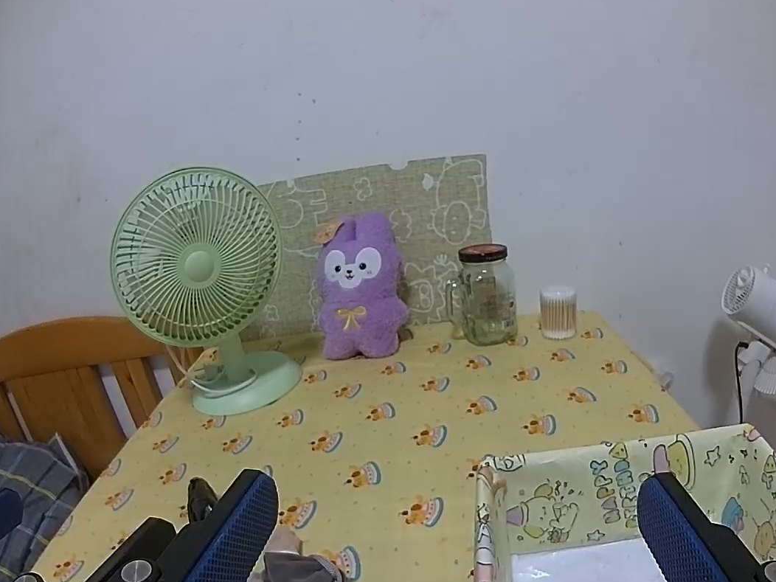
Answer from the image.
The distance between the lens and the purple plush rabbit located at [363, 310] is 0.657 metres.
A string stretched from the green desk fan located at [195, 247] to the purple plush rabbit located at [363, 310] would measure 0.274 metres.
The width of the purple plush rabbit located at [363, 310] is 0.120 metres.
